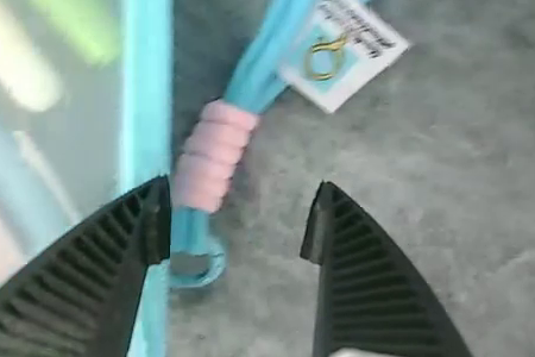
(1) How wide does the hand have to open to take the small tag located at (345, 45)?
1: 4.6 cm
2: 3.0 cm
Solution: 2
